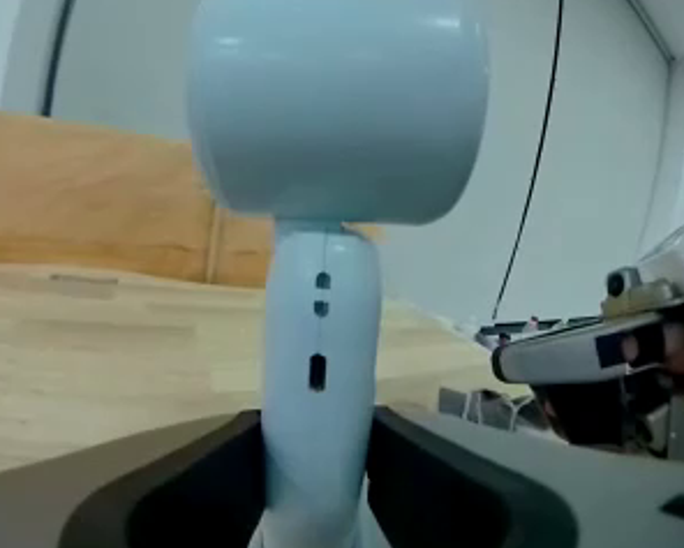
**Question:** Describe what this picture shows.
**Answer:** A gripper with black fingers holds a pale blue object with a rounded head and an upright handle, near a light wooden surface and pale walls, with some equipment on the right.

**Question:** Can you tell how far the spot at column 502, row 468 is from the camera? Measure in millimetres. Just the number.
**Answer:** 60

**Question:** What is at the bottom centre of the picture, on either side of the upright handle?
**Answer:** Black gripper fingers

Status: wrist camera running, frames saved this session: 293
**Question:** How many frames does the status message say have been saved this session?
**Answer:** The status message says 293 frames have been saved.

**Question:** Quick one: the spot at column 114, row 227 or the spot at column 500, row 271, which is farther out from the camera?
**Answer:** spot at column 500, row 271

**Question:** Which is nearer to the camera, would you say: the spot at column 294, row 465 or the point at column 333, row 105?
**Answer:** point at column 333, row 105

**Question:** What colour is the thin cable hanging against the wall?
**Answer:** Black

